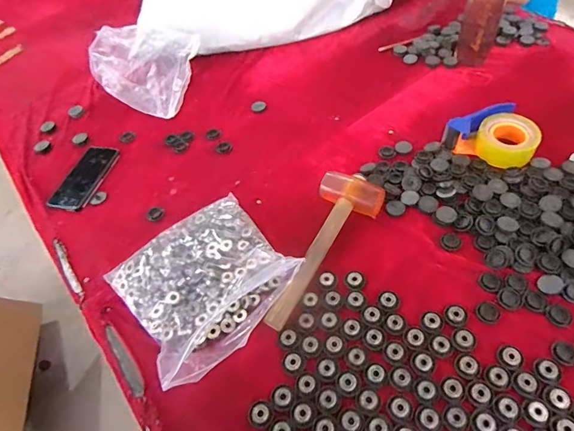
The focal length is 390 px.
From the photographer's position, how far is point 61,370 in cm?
141.6

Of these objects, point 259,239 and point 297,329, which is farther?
point 259,239

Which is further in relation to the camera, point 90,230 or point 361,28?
point 361,28

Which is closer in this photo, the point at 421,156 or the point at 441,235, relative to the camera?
the point at 441,235

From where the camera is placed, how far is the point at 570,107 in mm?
779

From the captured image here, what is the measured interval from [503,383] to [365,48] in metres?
0.825

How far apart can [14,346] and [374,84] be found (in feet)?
3.988

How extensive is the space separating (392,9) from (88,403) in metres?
1.581

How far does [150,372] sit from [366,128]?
600 millimetres

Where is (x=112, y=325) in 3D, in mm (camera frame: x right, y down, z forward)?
(-275, 173, 636)

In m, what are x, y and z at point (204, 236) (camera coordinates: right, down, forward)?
(-0.135, 0.036, 0.655)

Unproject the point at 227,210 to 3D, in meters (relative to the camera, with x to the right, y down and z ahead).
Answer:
(-0.105, -0.008, 0.701)

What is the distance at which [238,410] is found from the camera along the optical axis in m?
0.518

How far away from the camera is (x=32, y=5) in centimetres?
138.9

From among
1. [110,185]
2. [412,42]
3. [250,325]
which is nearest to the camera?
[250,325]

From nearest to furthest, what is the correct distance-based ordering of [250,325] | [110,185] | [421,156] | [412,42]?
[250,325] < [421,156] < [110,185] < [412,42]

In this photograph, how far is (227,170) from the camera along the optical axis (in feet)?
2.644

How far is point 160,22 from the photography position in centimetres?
102.8

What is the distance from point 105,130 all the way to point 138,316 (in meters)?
0.516

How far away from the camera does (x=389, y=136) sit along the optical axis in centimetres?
79.8

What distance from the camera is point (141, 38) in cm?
101.0

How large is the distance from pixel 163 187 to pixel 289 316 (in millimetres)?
391

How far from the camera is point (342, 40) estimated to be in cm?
102.1
